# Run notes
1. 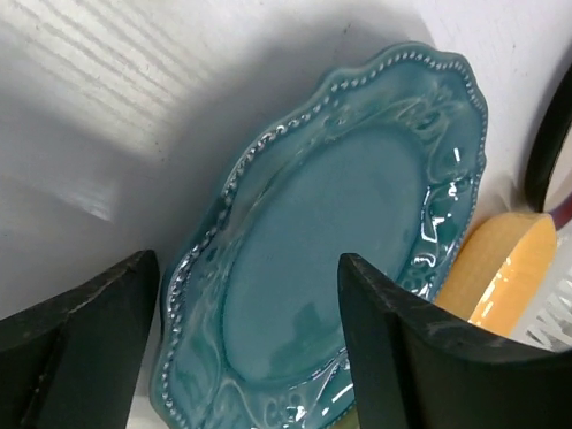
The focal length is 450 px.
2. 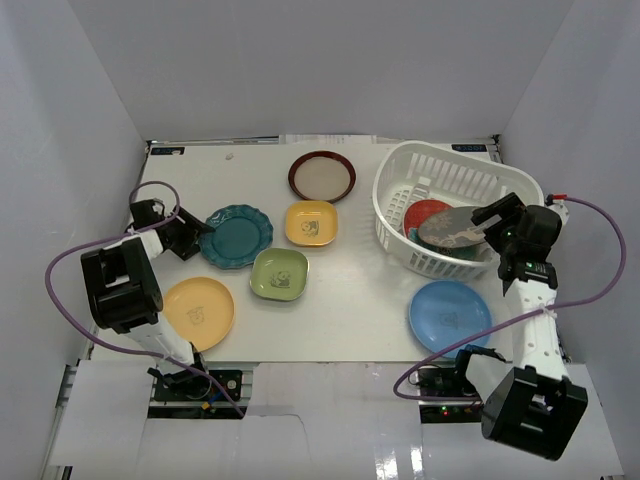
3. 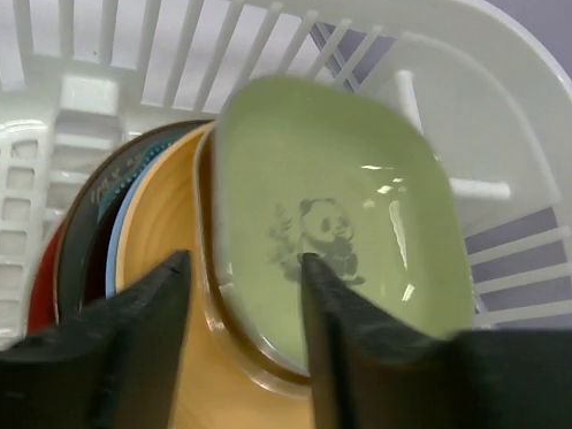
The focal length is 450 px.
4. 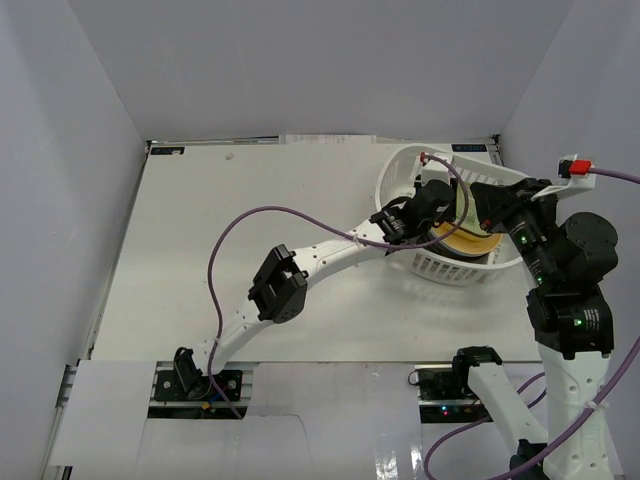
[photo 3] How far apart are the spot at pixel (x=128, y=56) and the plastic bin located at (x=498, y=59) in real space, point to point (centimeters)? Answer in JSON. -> {"result_cm": 23.3}
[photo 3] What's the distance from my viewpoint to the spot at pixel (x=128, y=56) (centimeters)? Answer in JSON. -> {"result_cm": 27.4}
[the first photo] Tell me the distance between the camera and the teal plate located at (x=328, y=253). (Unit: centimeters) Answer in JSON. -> {"result_cm": 21.0}
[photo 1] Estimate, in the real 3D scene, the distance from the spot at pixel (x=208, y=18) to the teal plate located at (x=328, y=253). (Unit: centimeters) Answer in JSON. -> {"result_cm": 11.8}
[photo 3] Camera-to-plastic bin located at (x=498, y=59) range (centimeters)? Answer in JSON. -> {"result_cm": 29.1}
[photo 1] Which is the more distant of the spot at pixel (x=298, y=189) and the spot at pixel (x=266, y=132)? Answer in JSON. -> {"result": "spot at pixel (x=298, y=189)"}
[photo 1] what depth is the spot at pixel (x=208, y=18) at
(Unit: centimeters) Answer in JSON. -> {"result_cm": 12.9}
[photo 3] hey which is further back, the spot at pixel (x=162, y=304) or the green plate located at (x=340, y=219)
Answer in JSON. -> {"result": "green plate located at (x=340, y=219)"}
